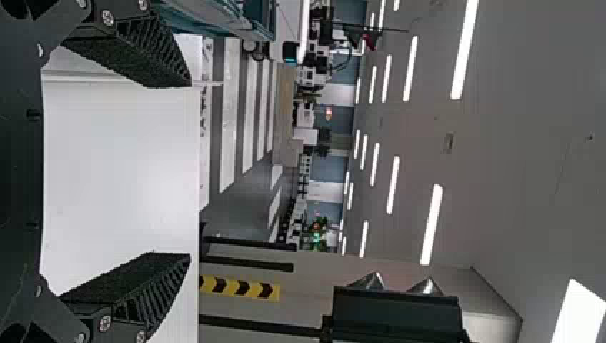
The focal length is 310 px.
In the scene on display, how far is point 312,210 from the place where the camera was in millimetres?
12539

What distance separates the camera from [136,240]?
0.457 m

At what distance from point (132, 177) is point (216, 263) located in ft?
7.213

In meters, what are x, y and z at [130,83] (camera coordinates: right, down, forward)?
(-0.225, -0.113, 0.402)

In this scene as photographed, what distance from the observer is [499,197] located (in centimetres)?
283.5

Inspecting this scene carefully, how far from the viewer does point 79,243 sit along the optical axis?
0.343 meters

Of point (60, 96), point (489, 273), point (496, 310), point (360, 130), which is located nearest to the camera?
point (60, 96)

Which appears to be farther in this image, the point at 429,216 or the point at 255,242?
the point at 429,216

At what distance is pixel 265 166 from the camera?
19.615ft

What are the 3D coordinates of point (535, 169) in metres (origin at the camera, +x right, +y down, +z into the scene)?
(1.812, -0.005, 2.398)

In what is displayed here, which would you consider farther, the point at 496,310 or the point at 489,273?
the point at 489,273

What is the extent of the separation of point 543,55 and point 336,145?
9.760 metres

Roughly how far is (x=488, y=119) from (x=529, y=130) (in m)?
0.668

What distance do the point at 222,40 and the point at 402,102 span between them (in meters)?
4.736

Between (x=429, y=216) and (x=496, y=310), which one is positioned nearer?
(x=496, y=310)

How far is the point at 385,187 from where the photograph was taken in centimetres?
729.4

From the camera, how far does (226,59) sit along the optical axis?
10.019 ft

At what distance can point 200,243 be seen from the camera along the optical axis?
9.155ft

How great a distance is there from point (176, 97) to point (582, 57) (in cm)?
267.3

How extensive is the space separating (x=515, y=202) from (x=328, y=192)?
32.391ft

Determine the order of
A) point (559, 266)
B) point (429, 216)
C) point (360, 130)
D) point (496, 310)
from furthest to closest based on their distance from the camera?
1. point (360, 130)
2. point (429, 216)
3. point (496, 310)
4. point (559, 266)

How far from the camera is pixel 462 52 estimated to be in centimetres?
386.4

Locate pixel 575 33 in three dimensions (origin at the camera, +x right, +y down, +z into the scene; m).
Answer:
(1.908, -0.958, 2.158)
